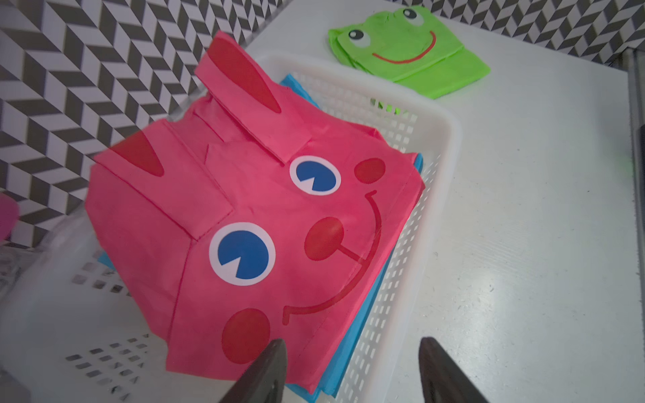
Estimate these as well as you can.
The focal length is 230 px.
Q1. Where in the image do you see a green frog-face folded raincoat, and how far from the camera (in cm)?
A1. (401, 51), 40 cm

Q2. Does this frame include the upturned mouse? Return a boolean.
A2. false

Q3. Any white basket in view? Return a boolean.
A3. true

